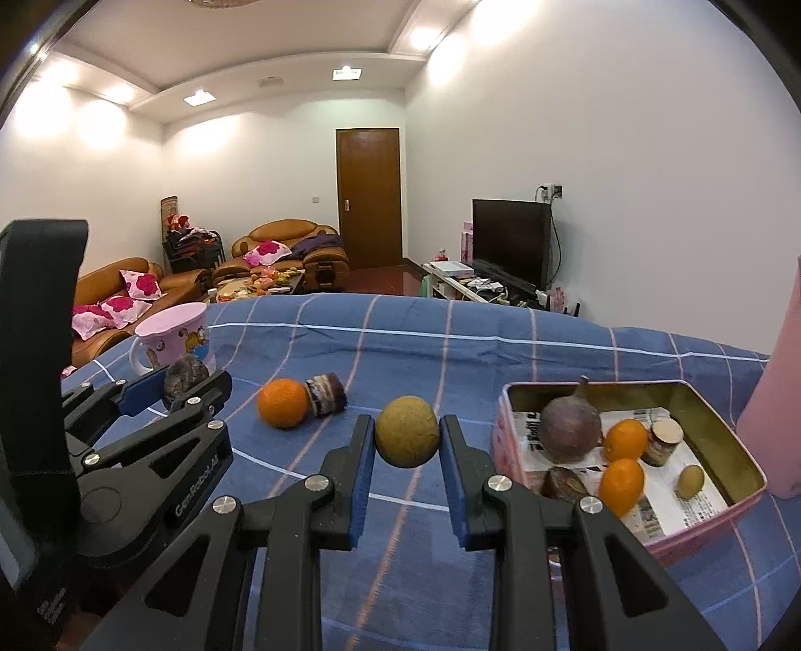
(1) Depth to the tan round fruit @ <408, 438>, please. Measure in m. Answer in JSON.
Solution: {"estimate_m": 0.107}
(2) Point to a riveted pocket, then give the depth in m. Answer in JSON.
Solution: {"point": null, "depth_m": null}
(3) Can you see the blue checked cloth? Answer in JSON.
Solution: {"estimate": true}
